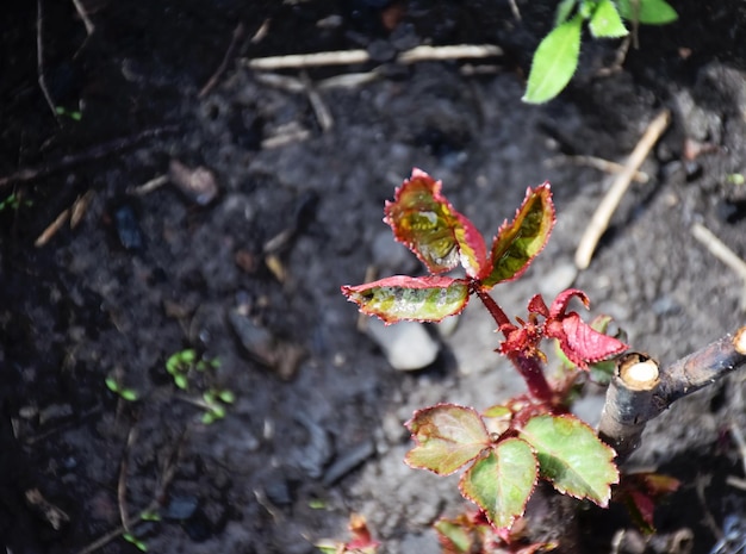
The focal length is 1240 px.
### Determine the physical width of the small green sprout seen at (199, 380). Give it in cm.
Somewhere near 1.6 cm.

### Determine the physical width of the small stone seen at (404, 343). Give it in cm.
Somewhere near 1.6 cm.

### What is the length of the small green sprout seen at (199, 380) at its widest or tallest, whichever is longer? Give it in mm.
I'd guess 26 mm.

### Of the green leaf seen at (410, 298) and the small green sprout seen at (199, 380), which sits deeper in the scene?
That's the small green sprout.

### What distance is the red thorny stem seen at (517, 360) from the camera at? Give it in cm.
32.1 cm.

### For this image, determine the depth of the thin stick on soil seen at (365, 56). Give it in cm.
Close to 40.7 cm.

